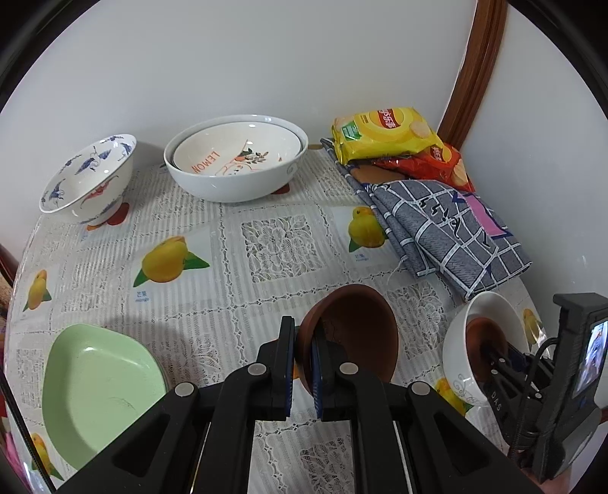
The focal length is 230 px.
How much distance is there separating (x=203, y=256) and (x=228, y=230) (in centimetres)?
4.3

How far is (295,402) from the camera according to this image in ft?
0.563

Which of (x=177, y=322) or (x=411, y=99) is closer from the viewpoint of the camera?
(x=177, y=322)

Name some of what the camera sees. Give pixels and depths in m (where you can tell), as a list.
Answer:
- brown bowl [357,326]: 0.133 m
- blue-patterned bowl [91,175]
- large white bowl [236,178]: 0.222 m
- green dish [95,387]

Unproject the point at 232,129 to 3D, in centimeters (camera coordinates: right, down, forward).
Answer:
(-11.0, -22.0, 32.3)

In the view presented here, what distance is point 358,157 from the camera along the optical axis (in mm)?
338

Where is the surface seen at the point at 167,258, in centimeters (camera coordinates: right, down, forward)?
(-14.3, -0.6, 22.3)

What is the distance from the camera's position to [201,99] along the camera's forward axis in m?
0.285

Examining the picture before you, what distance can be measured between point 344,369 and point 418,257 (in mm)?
213

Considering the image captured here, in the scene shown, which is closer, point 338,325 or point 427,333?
point 338,325

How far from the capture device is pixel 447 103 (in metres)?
0.398

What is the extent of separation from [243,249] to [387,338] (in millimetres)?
177

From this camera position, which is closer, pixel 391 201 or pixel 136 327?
pixel 136 327

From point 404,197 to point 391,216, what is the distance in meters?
0.034

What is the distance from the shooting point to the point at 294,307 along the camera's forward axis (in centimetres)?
22.0

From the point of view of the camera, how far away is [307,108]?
360 mm

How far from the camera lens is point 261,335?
0.200m

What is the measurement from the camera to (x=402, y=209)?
25.1 cm
